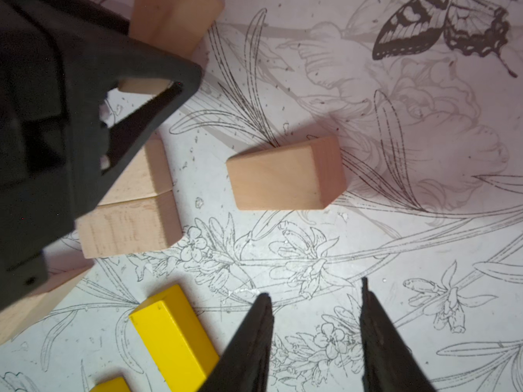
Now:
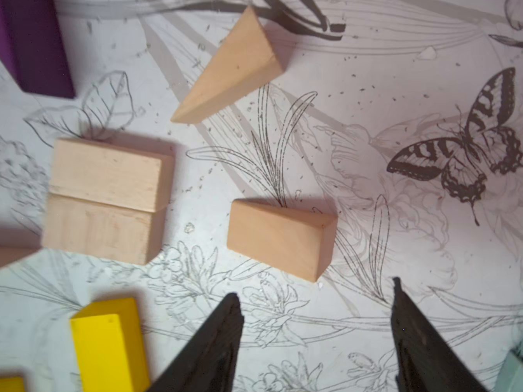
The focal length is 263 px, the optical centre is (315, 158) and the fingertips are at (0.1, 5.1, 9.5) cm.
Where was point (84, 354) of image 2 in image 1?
[151, 344]
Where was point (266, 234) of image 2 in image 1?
[263, 178]
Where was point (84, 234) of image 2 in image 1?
[110, 236]
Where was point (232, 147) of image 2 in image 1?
[206, 106]
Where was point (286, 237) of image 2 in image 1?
[282, 173]
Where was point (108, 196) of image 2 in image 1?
[115, 194]
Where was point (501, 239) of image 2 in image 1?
out of view
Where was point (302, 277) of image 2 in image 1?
[312, 207]
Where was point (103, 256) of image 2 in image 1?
[132, 251]
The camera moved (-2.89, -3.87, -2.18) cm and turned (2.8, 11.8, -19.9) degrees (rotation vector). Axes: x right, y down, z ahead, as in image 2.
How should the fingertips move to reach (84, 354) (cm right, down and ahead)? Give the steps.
In image 1: (151, 344)
Lens distortion: small
With the camera's turn undone = (151, 344) rotated by (-2.8, -11.8, 19.9) degrees = (-20, 310)
Shift in x = -20 - 84 = -104 px
Pixels from centre = -20 - 315 = -335 px
Depth = (focal length * move right - pixels from centre * move ahead) / shift = (263 * (-2.89) - (-335) * (-2.18)) / (-104) = (-760.07 - 730.3) / (-104) = -1490.37 / (-104) = 14.3 cm
Right of the camera ≈ -12.6 cm
Down from the camera ≈ 10.0 cm
From the fingertips = (right, down, depth) - fingertips = (-12.6, 10.0, 14.3) - (0.1, 5.1, 9.5) = (-12.7, 4.9, 4.8) cm
If I closed now, would that point be between the fingertips? no
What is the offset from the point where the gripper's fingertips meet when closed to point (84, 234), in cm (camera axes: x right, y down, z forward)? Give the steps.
In image 1: (110, 236)
Lens distortion: small
With the camera's turn undone = (110, 236) rotated by (-2.8, -11.8, 19.9) degrees = (-20, 166)
Shift in x = -20 - 84 = -104 px
Pixels from centre = -20 - 315 = -335 px
Depth = (focal length * move right - pixels from centre * move ahead) / shift = (263 * (-2.89) - (-335) * (-2.18)) / (-104) = (-760.07 - 730.3) / (-104) = -1490.37 / (-104) = 14.3 cm
Right of the camera ≈ -12.6 cm
Down from the camera ≈ 3.9 cm
From the fingertips = (right, down, depth) - fingertips = (-12.6, 3.9, 14.3) - (0.1, 5.1, 9.5) = (-12.7, -1.2, 4.8) cm
If I closed now, would that point be between the fingertips? no
